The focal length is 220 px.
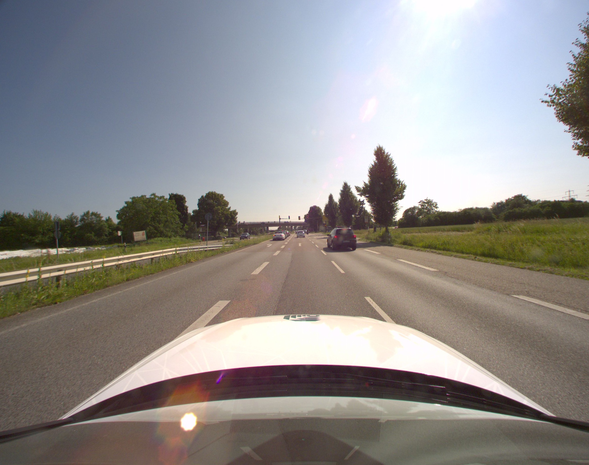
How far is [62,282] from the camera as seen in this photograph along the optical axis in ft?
20.1

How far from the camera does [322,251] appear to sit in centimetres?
1607

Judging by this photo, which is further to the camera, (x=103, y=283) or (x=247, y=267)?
(x=247, y=267)

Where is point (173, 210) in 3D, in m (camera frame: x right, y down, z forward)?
(-31.90, -5.33, 56.28)

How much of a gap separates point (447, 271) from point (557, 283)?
251 centimetres

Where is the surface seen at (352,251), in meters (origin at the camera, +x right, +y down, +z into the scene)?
(3.74, 1.42, 15.25)

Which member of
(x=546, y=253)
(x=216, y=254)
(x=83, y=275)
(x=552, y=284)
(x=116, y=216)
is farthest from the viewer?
(x=116, y=216)

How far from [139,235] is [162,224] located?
821 cm

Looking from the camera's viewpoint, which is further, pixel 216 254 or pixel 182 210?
pixel 182 210

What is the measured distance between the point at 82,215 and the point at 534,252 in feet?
335

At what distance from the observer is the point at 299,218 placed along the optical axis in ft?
260

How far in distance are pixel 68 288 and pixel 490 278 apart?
37.6 ft

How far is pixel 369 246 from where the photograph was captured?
19518mm

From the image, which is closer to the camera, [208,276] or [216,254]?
[208,276]

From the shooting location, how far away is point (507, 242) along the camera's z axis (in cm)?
1193

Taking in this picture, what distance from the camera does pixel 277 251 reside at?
53.8ft

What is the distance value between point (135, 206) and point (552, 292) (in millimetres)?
54335

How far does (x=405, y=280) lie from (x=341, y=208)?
41.5 m

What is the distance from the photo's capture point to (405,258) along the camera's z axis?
37.1ft

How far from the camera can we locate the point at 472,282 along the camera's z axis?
243 inches

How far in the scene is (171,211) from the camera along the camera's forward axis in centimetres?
5440

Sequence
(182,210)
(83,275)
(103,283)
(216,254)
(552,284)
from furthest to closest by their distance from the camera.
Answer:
(182,210) → (216,254) → (83,275) → (103,283) → (552,284)

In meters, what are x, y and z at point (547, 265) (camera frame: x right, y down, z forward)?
(9.60, 1.30, 8.48)
